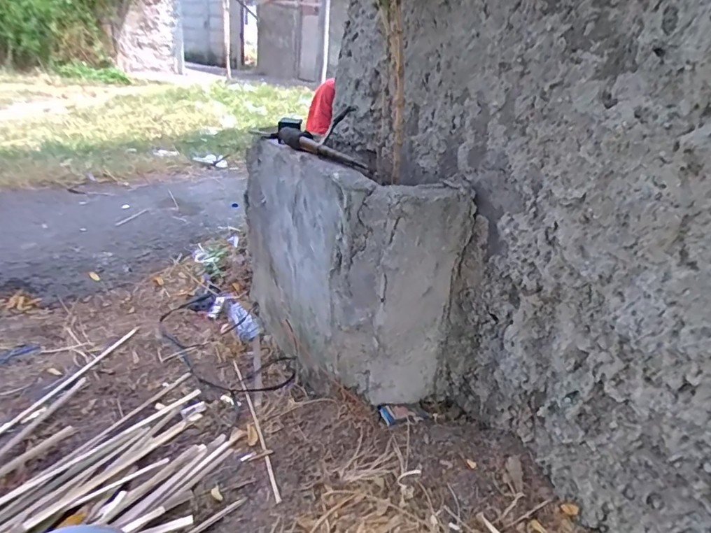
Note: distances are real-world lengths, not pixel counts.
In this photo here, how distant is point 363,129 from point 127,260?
3.479 ft

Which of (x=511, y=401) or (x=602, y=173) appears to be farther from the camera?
(x=511, y=401)

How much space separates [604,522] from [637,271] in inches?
18.93

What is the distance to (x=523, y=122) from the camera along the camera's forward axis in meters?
0.89

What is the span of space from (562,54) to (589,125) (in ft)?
0.45

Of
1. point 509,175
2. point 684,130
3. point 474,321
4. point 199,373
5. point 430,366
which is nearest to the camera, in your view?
point 684,130

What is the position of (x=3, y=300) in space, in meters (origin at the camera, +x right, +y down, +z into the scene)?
(-1.159, 0.112, 1.534)

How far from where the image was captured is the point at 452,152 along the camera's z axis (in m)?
1.05

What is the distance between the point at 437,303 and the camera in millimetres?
1086

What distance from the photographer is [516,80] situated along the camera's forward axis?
0.88 metres

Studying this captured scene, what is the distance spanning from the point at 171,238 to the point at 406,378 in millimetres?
1244

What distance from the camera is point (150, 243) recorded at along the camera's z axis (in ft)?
6.14

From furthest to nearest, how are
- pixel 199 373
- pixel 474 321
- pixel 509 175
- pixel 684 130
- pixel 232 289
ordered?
pixel 232 289
pixel 199 373
pixel 474 321
pixel 509 175
pixel 684 130

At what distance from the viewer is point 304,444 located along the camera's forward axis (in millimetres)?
1067

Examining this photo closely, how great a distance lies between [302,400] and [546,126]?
84.9cm

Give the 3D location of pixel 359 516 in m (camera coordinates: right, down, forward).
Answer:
(0.008, 0.492, 0.915)

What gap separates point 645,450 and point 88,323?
150.8cm

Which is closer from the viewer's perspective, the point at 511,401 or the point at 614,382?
the point at 614,382

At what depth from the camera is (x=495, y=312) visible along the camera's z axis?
99.8 centimetres

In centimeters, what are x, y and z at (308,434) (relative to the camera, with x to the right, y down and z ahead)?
(-11.1, 39.3, 109.1)

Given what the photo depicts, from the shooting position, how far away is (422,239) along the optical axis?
975 millimetres

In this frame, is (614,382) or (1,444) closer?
(614,382)

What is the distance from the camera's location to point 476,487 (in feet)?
3.10
